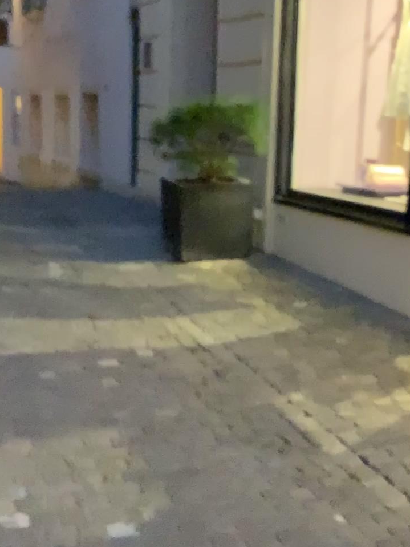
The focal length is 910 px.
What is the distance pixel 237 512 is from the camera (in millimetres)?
3004

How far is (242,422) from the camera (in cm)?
385

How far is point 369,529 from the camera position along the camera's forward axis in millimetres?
2974

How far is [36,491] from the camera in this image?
2.99 meters

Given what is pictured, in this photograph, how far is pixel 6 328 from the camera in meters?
4.92

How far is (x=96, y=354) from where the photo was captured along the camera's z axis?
15.1 feet

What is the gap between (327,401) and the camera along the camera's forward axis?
13.7 feet
